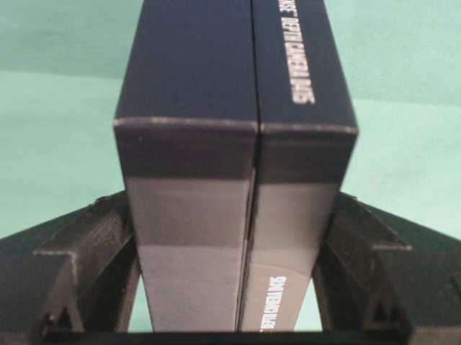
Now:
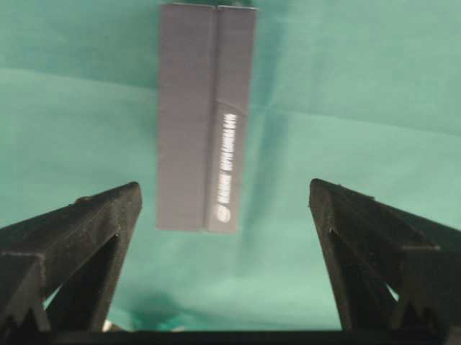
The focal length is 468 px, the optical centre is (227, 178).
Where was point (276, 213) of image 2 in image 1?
hidden
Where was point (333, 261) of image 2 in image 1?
on the gripper
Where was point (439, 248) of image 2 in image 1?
on the gripper
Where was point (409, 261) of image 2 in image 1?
on the gripper
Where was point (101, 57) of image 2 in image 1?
[64, 42]
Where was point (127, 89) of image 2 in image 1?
[103, 83]
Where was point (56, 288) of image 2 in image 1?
on the gripper
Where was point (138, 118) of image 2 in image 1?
hidden
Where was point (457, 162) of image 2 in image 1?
out of view
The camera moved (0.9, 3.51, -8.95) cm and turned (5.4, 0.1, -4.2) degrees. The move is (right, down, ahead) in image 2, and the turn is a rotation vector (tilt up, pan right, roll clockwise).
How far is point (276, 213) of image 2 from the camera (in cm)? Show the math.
Match in image 1: hidden, so can't triangulate
Depth: about 40.3 cm
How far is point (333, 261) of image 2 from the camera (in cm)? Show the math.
Match in image 1: it moves with the camera, so can't triangulate
Depth: about 13.4 cm
